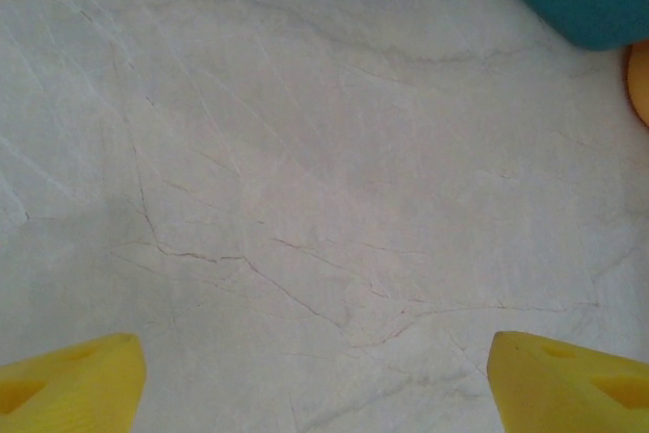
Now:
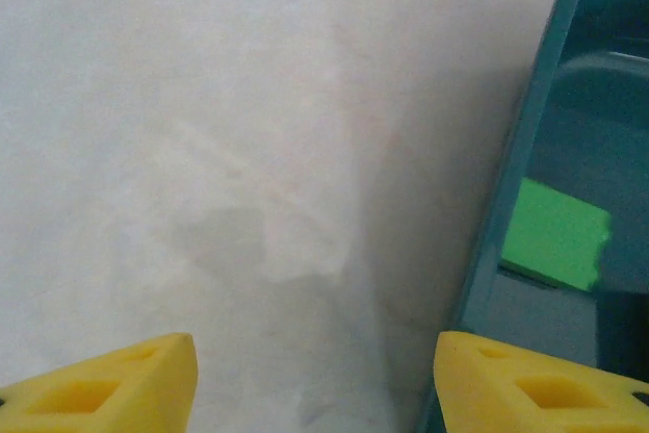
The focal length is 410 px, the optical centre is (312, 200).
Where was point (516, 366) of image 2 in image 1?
on the gripper
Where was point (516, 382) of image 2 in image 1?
on the gripper
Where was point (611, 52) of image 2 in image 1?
out of view
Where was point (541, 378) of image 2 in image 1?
on the gripper
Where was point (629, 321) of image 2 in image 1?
out of view
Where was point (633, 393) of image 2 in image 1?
on the gripper
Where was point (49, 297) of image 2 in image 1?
out of view
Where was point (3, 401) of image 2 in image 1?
on the gripper
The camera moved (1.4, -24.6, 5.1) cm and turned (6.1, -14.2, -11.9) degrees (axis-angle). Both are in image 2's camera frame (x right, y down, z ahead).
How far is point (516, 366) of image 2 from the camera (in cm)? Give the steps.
Same point in image 1: it moves with the camera, so can't triangulate
Depth ≈ 7.2 cm
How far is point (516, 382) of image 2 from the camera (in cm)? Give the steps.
Same point in image 1: it moves with the camera, so can't triangulate
Depth ≈ 6.8 cm
